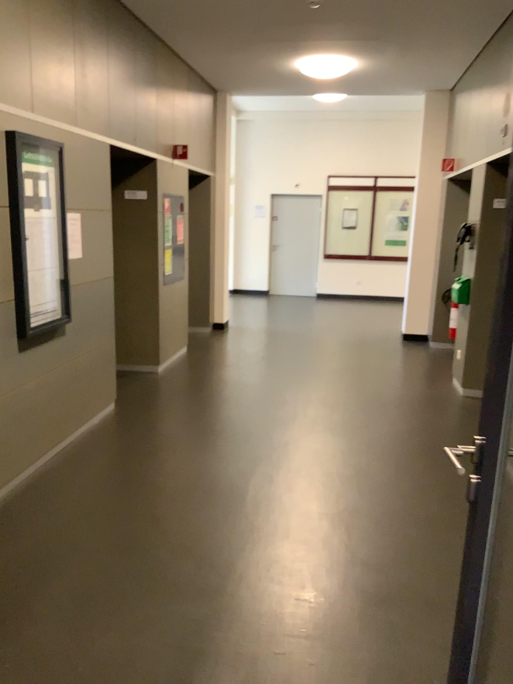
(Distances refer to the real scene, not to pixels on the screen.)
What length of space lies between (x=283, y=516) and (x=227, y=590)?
70cm

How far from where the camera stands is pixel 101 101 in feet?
13.7

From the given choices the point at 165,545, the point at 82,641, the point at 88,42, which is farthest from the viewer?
the point at 88,42

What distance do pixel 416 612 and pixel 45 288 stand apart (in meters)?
2.63

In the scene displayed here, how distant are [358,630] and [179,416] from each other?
8.30ft

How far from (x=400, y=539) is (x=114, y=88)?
367 cm

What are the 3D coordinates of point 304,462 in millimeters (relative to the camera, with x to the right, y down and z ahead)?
(322, 837, 3764)

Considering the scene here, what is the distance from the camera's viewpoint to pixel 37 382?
11.4ft

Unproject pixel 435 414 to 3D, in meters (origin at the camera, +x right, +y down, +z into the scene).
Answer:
(1.45, 0.64, 4.63)

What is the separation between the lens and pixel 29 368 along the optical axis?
3389 mm

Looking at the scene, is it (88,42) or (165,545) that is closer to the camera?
(165,545)

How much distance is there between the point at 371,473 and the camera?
363 cm

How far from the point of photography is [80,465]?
12.0 ft

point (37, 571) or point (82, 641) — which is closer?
point (82, 641)

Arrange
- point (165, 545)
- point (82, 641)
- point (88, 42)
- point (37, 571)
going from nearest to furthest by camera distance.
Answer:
point (82, 641), point (37, 571), point (165, 545), point (88, 42)

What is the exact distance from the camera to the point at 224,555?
270 cm

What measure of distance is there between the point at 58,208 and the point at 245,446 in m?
1.98

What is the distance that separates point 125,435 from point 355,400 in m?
1.95

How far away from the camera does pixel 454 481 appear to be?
3568 millimetres

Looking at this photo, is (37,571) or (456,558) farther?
(456,558)

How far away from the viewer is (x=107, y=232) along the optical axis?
14.7ft

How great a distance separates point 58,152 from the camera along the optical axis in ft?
11.5

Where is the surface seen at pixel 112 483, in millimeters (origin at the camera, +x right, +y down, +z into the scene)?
(-848, 883, 3402)
